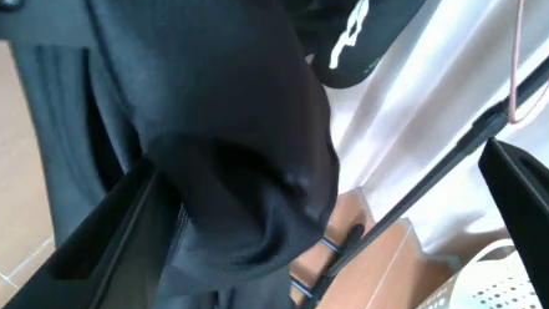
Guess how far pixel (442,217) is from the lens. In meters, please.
About 1.115m.
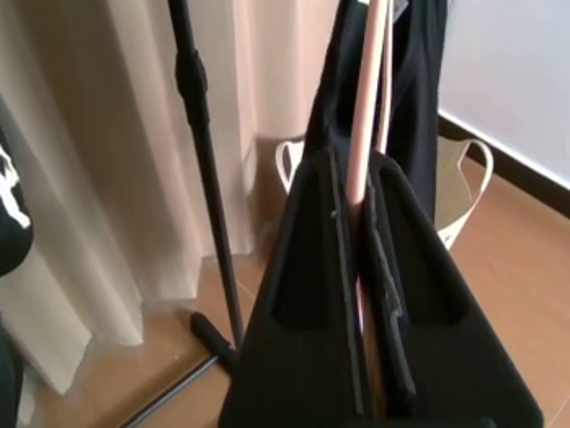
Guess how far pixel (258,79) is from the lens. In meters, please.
About 1.106m.
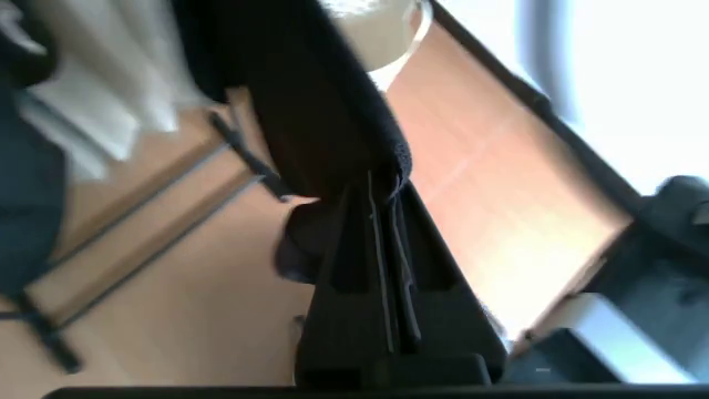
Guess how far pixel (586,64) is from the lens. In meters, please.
About 1.153m.
